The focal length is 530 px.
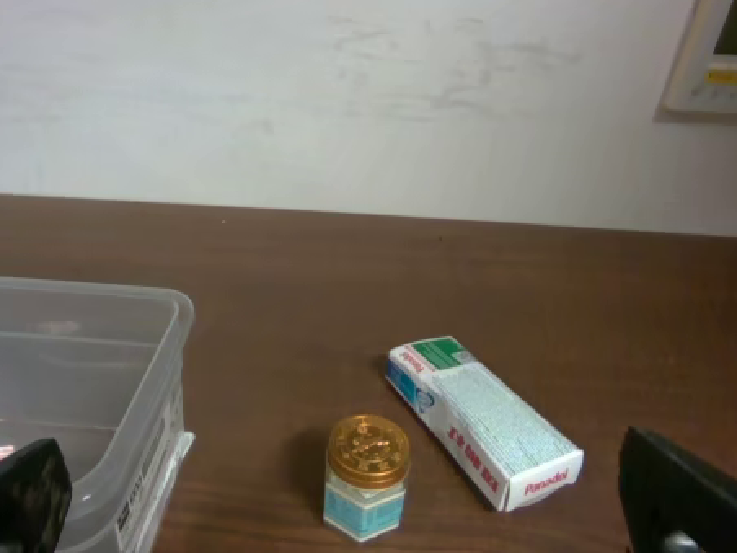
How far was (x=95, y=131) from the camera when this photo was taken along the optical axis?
1.848 feet

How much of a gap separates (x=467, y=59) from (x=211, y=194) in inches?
12.47

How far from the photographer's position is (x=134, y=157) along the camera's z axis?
1.905 ft

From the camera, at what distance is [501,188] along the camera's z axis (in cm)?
61.8

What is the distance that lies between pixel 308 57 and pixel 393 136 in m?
0.122

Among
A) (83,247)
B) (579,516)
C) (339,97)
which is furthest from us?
(339,97)

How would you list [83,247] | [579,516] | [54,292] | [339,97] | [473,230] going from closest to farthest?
[54,292], [579,516], [83,247], [339,97], [473,230]

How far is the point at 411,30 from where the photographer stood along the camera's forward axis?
0.528m

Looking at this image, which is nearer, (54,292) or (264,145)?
(54,292)

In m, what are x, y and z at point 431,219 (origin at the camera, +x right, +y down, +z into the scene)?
(0.072, -0.067, 0.629)

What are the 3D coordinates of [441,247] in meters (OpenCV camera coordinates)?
(0.075, -0.031, 0.571)

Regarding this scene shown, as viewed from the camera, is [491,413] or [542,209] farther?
[542,209]

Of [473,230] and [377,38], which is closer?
[377,38]

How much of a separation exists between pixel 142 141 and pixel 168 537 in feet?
1.480

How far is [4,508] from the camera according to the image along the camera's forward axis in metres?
0.066

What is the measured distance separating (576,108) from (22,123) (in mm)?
604

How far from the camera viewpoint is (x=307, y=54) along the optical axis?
1.753ft

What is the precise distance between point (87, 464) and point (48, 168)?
43.4 centimetres

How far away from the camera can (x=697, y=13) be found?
1.732ft

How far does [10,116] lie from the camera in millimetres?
550

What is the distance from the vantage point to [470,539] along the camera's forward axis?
27.5 cm

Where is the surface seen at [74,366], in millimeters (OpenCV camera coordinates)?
(-172, 52, 294)

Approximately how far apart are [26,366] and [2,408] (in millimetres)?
42
